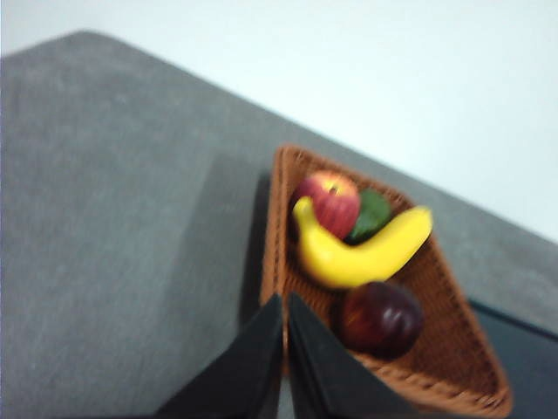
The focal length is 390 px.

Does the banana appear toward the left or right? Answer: Right.
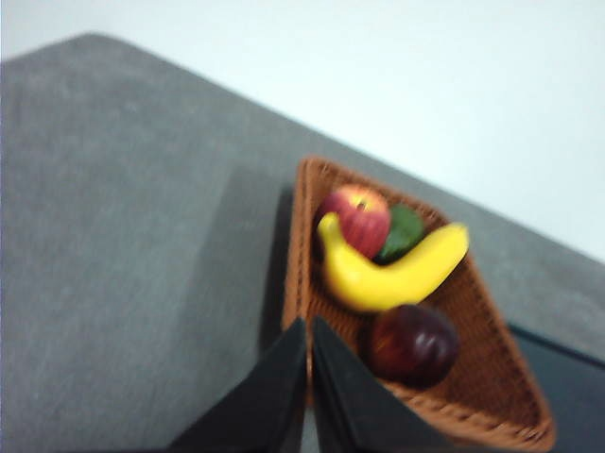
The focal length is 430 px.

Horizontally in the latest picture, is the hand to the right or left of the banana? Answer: Left.
